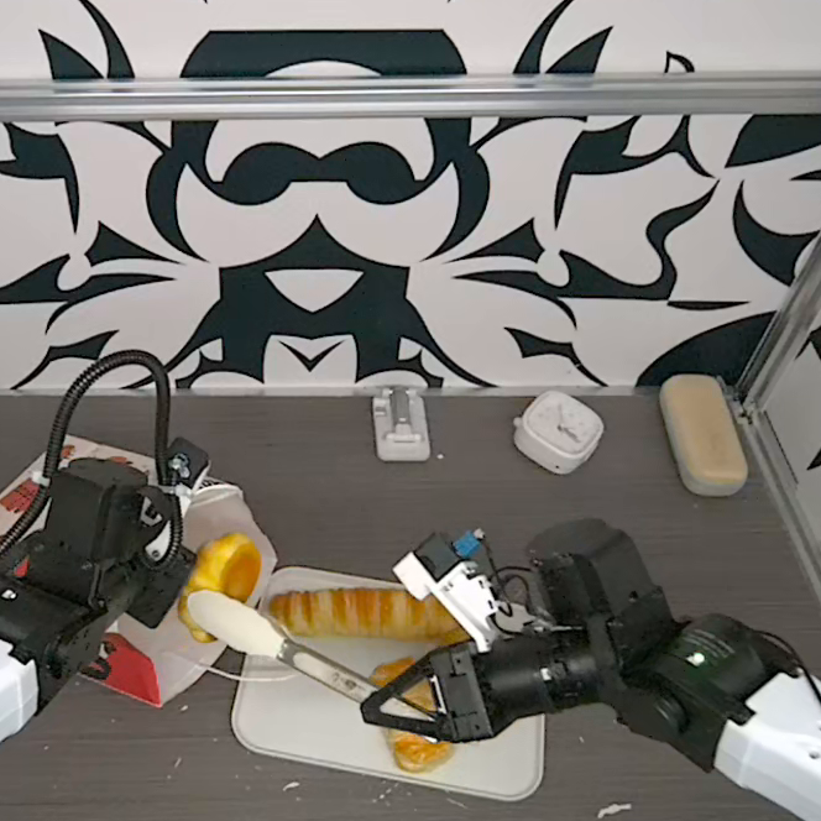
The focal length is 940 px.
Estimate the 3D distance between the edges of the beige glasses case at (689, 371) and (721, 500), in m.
0.183
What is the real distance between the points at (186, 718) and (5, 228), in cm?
59.7
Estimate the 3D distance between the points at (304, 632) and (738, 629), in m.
0.495
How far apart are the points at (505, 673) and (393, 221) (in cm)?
62.4
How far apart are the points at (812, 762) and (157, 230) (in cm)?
85.7
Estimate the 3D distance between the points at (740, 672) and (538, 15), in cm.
67.0
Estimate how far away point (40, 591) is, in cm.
61.5
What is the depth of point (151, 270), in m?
1.143
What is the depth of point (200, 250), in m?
1.118
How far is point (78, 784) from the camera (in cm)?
90.2
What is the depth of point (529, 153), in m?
1.020
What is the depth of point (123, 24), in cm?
91.6
